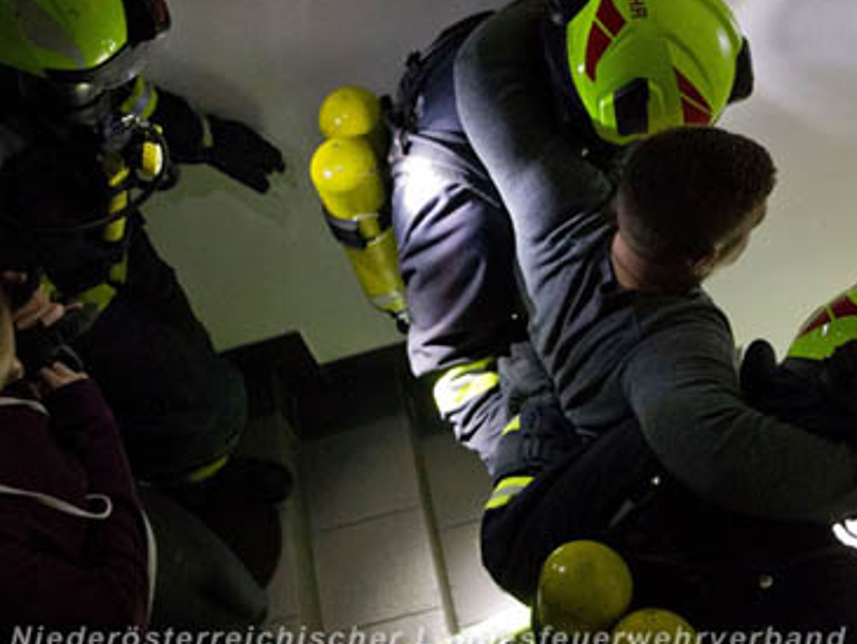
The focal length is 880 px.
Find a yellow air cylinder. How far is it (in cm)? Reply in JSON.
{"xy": [358, 196], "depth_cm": 141.5}
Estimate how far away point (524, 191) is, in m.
1.217
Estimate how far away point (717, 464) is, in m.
0.934
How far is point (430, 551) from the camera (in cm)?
178.5
